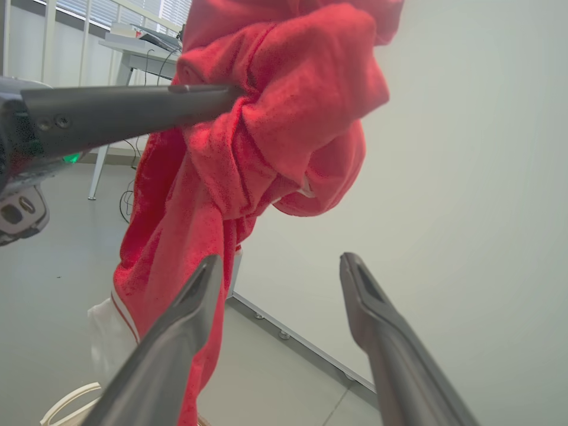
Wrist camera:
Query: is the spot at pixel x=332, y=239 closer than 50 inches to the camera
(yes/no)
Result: Yes
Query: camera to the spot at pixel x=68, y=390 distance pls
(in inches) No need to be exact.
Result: 23
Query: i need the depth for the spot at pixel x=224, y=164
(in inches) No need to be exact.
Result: 5
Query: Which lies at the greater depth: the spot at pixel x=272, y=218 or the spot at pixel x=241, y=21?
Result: spot at pixel x=272, y=218
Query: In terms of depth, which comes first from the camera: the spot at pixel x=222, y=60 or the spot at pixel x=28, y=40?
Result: spot at pixel x=222, y=60
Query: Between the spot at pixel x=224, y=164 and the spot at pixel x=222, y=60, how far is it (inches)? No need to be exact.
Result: 2
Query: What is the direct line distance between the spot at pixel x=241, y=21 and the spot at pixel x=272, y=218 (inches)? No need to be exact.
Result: 28
